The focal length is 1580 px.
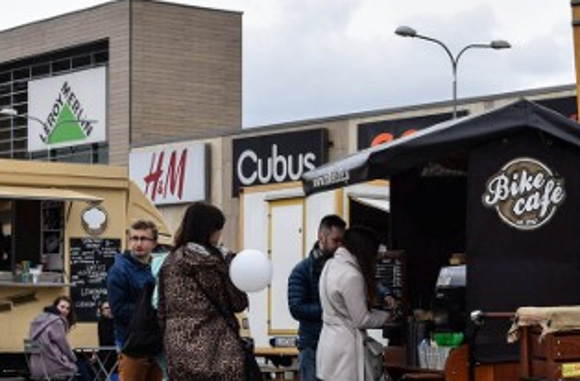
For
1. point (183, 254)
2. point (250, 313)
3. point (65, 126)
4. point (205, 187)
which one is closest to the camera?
point (183, 254)

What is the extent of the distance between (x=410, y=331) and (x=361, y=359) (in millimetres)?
456

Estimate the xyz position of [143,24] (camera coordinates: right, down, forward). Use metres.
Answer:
(-5.98, -6.73, 65.16)

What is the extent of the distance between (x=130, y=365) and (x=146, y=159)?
52.3 m

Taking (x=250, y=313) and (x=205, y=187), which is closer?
(x=250, y=313)

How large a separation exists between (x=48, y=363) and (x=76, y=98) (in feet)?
172

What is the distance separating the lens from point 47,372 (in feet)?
58.8

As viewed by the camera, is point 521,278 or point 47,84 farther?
point 47,84

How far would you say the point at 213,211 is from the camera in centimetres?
971

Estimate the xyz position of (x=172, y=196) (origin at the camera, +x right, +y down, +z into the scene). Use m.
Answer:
(-4.53, 0.26, 61.45)

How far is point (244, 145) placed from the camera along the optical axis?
191 ft

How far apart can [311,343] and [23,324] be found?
354 inches

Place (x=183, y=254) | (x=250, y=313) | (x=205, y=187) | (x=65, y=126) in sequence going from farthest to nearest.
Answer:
(x=65, y=126) → (x=205, y=187) → (x=250, y=313) → (x=183, y=254)

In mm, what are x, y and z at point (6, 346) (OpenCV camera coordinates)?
(-3476, 1917, 19485)

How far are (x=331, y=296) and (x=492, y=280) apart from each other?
110 cm

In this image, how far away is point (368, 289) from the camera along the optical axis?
35.1ft

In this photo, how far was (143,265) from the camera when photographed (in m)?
11.3

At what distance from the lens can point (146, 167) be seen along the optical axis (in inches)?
2480

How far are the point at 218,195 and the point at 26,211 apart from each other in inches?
1549

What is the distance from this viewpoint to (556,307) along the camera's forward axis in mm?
9507

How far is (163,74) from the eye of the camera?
6623 cm

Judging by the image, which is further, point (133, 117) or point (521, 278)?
point (133, 117)

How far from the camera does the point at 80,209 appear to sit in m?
20.5
